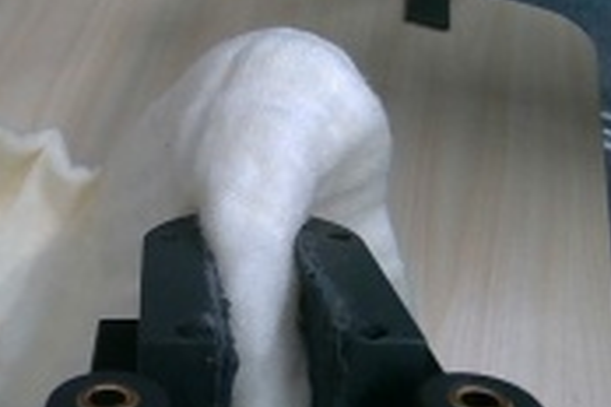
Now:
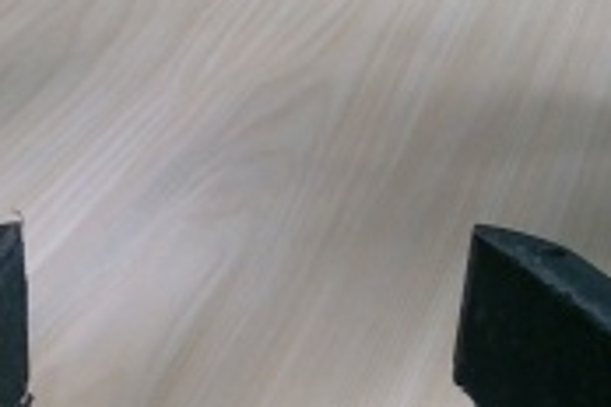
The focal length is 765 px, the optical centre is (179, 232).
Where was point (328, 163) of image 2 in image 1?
out of view
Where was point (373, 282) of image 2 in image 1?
out of view
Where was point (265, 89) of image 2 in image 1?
out of view
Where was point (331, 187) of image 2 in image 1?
out of view
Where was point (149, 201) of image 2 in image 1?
out of view
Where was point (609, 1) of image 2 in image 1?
out of view
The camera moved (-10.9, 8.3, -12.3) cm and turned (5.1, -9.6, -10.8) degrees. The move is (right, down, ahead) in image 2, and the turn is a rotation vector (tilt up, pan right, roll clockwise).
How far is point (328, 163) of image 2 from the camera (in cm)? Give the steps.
Match in image 1: out of view, so can't triangulate
Depth by eye: about 36.2 cm
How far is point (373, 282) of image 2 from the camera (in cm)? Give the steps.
Match in image 1: out of view, so can't triangulate
Depth by eye: about 32.3 cm
